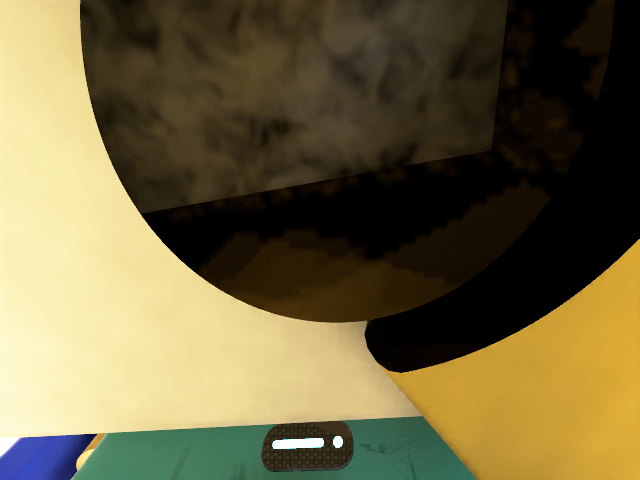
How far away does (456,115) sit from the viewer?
141mm

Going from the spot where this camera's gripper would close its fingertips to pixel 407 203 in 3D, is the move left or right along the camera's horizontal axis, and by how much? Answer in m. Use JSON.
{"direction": "right", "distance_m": 0.033}

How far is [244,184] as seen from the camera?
165 millimetres

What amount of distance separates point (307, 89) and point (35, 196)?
153mm

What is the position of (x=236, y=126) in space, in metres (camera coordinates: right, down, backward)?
(-0.055, -0.075, -0.149)

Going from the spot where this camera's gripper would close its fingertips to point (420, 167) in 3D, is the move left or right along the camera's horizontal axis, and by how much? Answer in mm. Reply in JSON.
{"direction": "right", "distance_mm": 61}

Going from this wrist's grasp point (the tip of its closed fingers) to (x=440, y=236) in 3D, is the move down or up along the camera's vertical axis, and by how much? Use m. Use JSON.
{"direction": "up", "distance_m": 0.017}

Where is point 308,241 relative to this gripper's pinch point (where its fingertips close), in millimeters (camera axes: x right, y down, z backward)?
(-12, -15, 78)

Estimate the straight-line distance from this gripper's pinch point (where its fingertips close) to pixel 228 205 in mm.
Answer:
87

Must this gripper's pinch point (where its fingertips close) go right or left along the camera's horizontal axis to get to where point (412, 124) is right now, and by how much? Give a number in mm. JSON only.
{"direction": "right", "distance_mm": 52}

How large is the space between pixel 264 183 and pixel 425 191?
0.107 meters

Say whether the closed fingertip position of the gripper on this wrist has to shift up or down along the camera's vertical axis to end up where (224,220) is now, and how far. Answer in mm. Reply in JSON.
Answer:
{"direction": "up", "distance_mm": 28}

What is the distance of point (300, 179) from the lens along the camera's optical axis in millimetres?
162

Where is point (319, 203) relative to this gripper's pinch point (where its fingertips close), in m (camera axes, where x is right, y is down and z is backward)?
(-0.008, -0.038, 0.028)

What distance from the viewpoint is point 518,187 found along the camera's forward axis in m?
0.098

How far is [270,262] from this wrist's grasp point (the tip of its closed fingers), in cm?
9.2

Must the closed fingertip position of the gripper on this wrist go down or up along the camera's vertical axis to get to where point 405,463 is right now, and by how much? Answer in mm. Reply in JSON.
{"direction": "down", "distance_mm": 25}

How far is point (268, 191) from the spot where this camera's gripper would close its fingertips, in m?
0.069

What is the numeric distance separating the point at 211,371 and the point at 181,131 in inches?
6.97

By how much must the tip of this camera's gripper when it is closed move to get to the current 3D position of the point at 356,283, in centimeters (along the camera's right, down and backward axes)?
(0.2, -0.5, 10.8)
